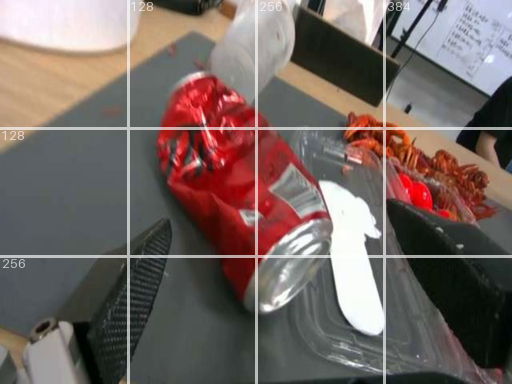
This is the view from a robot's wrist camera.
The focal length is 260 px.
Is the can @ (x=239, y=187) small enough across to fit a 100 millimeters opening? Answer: Yes.
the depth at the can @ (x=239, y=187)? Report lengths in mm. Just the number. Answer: 153
